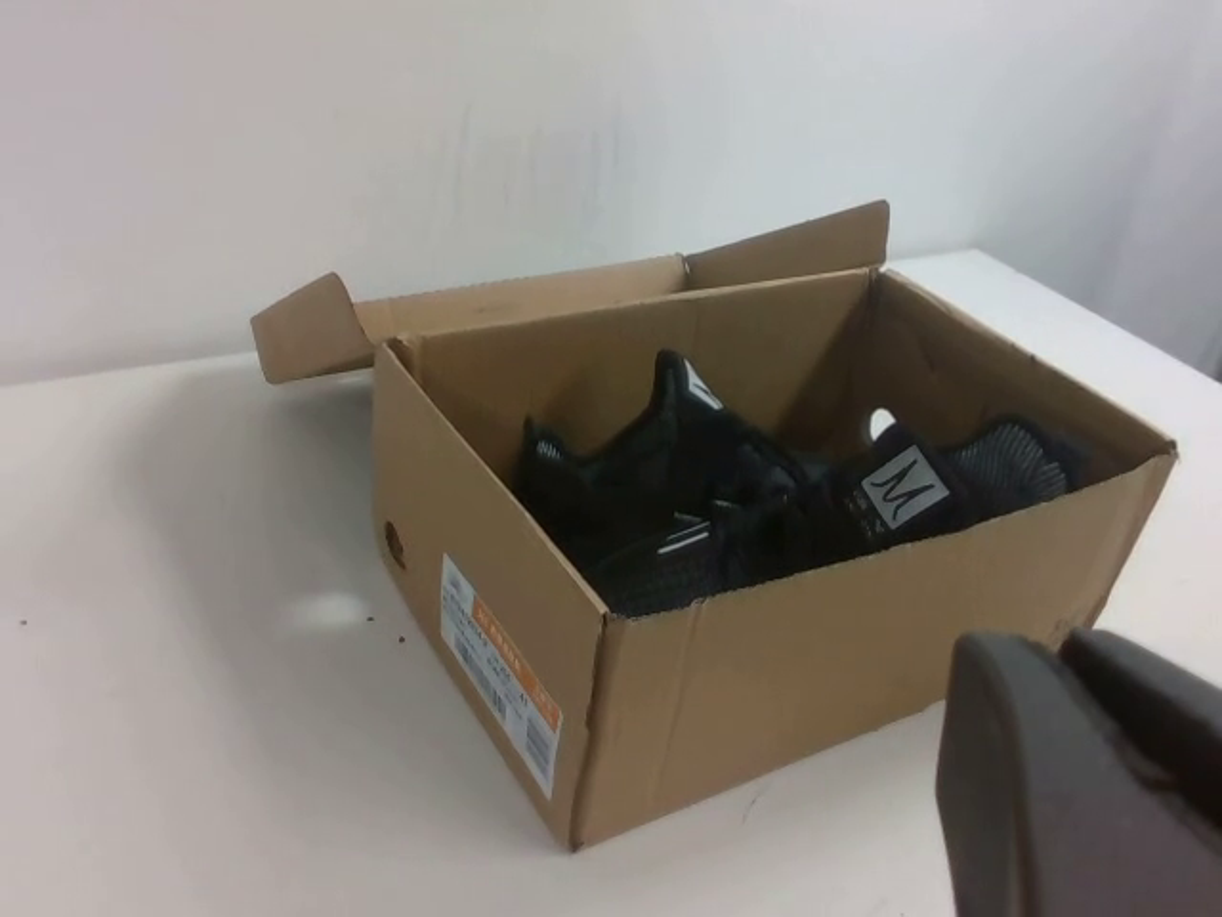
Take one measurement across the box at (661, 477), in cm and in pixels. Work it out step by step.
Real size ≈ 34.0 cm
Opposite edges: (398, 586), (1001, 339)
Size in pixels = √((1001 - 398)² + (586 - 339)²) = 652 px
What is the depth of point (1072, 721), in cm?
9.1
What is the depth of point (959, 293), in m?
1.02
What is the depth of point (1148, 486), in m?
0.54
